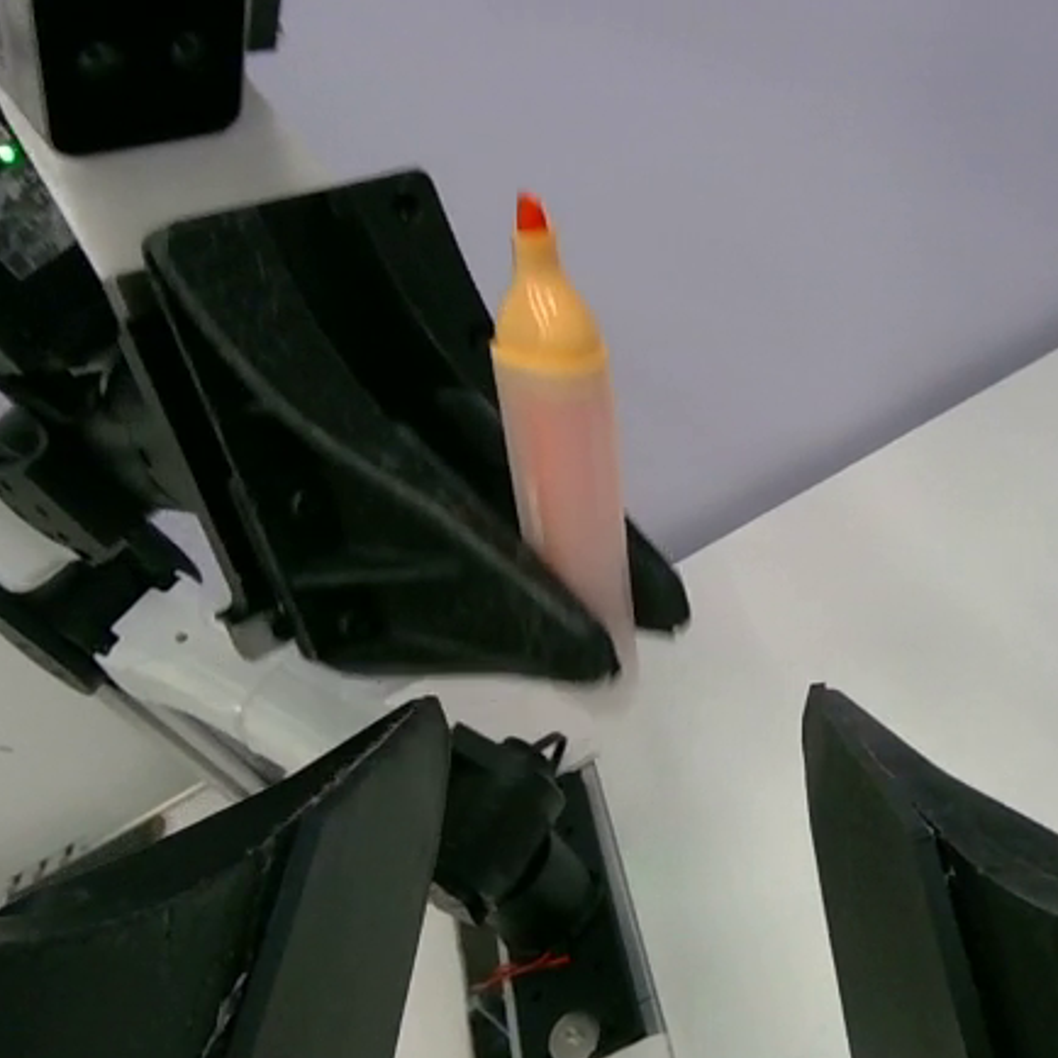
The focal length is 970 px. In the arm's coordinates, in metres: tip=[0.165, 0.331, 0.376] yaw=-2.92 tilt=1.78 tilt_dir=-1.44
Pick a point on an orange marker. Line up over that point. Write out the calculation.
Orange marker: at (547, 349)
Going straight down, the gripper lands: below the image
Gap right in the image ≈ 0.004 m
Gap up in the image ≈ 0.047 m
Image right, in the arm's axes = (cos(yaw), sin(yaw)) = (cos(-2.92), sin(-2.92)) = (-0.976, -0.220)
Image up, in the arm's axes = (-sin(yaw), cos(yaw)) = (0.220, -0.976)
Move = gap right · image right + gap up · image up = 0.004 · (-0.976, -0.220) + 0.047 · (0.220, -0.976) = (0.006, -0.047) m
New position = tip + move = (0.165, 0.331) + (0.006, -0.047) = (0.171, 0.284) m
Length of the move = √(0.006² + (-0.047)²) = 0.047 m
Lined up before the move (within 0.02 m)? 0.047 ≥ 0.02, so no
